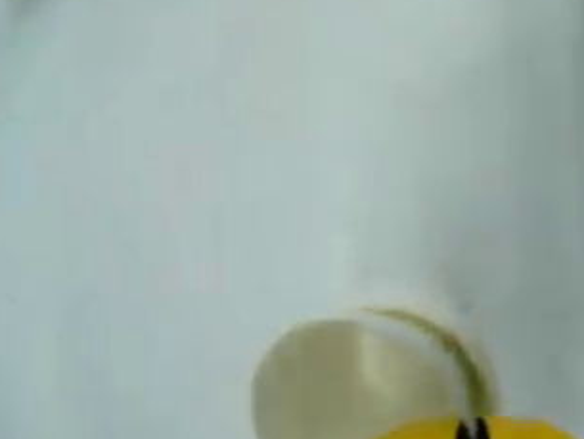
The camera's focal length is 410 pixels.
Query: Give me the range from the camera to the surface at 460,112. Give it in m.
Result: about 0.213 m
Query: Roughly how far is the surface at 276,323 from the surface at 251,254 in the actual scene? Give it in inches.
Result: about 1.8 in
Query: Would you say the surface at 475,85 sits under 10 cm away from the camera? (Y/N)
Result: N
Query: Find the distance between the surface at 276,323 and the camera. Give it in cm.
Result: about 25.3 cm
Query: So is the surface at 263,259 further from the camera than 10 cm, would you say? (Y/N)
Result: Y
